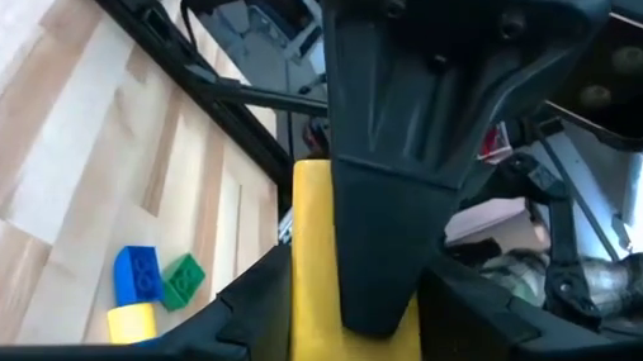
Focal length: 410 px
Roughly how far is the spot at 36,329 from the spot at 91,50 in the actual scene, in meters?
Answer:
The actual distance between the spot at 36,329 and the spot at 91,50 is close to 0.285 meters.
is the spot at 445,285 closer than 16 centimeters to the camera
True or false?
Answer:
True
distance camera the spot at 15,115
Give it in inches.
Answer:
The z-distance from the camera to the spot at 15,115 is 12.2 inches.
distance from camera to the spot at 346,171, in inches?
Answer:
Relative to the camera, the spot at 346,171 sits at a depth of 3.5 inches.
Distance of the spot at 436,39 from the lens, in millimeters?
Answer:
The spot at 436,39 sits 95 millimeters from the camera.
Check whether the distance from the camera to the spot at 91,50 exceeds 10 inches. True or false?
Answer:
True
